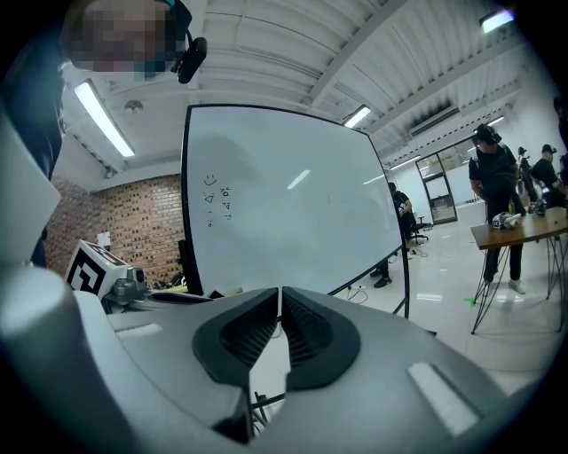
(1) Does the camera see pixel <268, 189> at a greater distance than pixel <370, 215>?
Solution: no
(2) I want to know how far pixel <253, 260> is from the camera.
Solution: 37.9cm
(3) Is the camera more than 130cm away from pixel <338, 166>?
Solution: no
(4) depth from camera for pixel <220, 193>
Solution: 38.0cm
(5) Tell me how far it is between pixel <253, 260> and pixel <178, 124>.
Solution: 203.0cm
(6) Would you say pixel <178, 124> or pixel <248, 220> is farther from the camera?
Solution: pixel <178, 124>
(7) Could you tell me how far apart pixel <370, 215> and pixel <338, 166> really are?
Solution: 28.5cm
